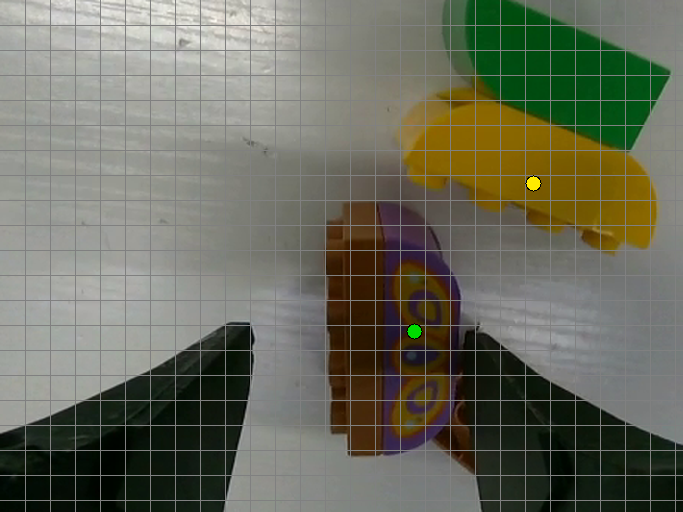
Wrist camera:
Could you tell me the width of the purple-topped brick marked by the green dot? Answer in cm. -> It's about 3.3 centimeters across.
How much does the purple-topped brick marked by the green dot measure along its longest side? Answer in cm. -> I make the purple-topped brick marked by the green dot about 6.7 centimeters.
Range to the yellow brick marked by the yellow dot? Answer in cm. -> Close to 13.3 centimeters.
